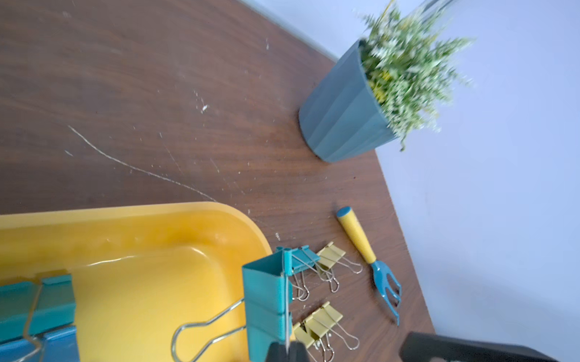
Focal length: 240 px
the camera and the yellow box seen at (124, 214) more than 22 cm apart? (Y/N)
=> N
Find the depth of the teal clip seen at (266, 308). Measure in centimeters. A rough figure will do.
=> 10 cm
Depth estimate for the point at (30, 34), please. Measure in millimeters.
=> 194 mm
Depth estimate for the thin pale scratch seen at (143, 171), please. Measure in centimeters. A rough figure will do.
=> 21 cm
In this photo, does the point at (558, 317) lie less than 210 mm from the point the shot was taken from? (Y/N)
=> N
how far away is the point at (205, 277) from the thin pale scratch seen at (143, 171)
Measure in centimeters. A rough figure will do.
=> 10 cm
